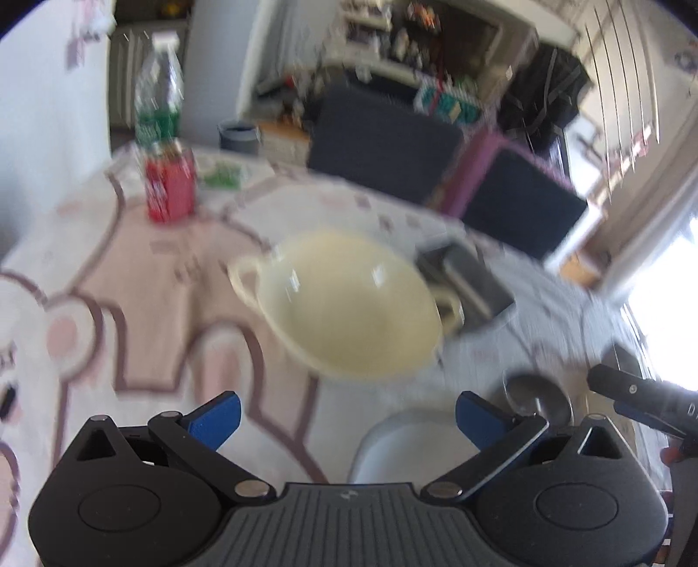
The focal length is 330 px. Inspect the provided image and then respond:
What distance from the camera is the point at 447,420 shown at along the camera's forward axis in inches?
12.06

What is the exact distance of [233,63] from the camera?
55.55 inches

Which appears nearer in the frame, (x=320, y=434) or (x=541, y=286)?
(x=320, y=434)

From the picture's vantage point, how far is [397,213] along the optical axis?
0.524 metres

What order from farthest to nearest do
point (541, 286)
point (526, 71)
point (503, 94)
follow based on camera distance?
1. point (503, 94)
2. point (526, 71)
3. point (541, 286)

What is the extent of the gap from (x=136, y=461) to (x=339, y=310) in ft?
1.006

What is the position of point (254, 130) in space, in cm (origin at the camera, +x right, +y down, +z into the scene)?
(-56.4, -114.3, 168.7)

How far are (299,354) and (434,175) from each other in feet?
2.598

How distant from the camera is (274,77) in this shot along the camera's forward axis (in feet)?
5.807

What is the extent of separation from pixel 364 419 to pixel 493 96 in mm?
1948

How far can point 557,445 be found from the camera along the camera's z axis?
7.5cm

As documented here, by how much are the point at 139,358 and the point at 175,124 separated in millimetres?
321

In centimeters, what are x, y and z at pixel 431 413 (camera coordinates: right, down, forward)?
(8.5, 9.7, 31.3)

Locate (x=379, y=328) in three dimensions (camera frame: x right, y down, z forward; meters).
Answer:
(0.035, 0.012, 0.362)

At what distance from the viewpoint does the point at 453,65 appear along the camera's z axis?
1.605m

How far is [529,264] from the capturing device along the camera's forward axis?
0.578 m

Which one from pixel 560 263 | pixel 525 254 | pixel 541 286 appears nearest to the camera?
pixel 541 286

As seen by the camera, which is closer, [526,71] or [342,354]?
[342,354]

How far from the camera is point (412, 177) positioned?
861 mm

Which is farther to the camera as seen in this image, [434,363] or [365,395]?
[434,363]

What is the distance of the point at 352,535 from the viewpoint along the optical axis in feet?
0.154

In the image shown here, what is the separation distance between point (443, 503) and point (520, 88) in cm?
201.3

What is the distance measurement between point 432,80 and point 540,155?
2.597 feet
